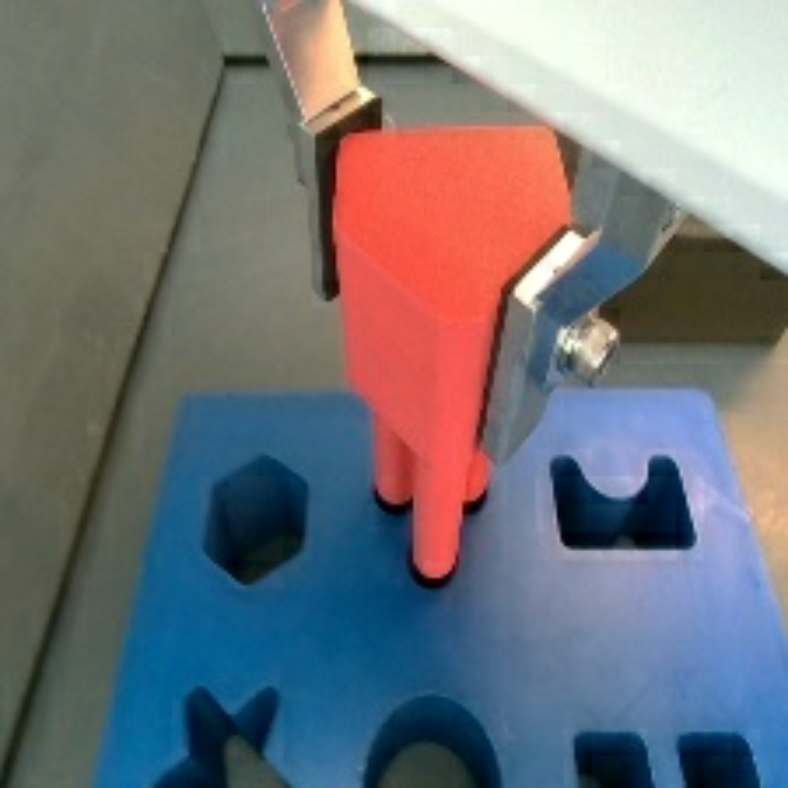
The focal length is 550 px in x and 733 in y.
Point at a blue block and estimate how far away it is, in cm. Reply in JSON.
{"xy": [607, 628], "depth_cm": 18.8}
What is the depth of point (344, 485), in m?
0.22
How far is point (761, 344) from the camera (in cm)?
30.7
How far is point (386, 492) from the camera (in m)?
0.20
